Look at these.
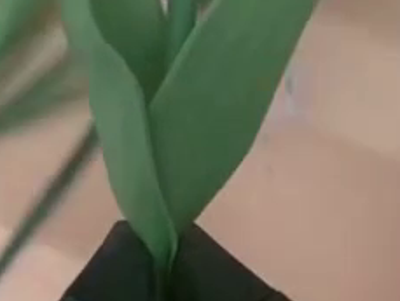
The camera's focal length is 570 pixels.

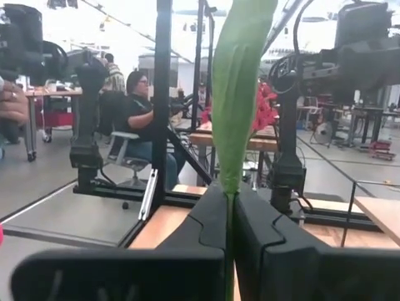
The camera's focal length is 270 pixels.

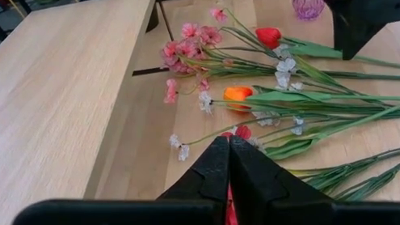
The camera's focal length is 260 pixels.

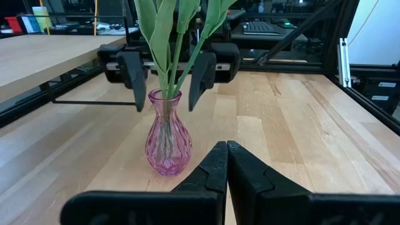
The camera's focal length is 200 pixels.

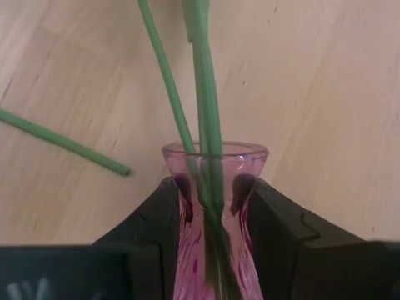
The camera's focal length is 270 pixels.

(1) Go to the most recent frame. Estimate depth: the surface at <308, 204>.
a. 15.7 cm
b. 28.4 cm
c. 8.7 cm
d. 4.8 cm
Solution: a
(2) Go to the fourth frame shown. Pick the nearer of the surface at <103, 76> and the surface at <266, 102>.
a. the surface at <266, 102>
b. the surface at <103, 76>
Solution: a
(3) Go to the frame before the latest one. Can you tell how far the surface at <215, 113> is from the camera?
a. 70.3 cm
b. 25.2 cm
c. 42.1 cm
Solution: c
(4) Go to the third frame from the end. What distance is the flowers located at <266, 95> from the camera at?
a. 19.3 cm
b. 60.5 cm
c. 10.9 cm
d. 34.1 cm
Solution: d
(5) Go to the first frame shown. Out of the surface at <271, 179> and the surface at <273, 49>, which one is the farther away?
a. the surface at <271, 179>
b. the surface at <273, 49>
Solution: a
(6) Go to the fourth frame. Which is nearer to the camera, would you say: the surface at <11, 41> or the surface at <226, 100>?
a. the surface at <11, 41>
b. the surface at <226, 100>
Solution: a
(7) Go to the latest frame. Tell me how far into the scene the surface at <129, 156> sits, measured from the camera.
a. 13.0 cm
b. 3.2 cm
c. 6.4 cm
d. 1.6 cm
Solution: a
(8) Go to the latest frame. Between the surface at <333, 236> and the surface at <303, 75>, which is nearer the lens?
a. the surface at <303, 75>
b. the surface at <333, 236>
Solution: b
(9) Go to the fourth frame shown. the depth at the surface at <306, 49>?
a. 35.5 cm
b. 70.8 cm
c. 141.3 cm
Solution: b
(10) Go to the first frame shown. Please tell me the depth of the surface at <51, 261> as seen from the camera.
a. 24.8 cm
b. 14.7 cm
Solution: a
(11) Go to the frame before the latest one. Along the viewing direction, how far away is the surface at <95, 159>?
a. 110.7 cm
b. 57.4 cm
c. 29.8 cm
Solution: c
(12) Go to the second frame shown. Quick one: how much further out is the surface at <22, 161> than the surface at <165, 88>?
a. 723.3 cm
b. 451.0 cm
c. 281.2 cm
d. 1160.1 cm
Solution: c
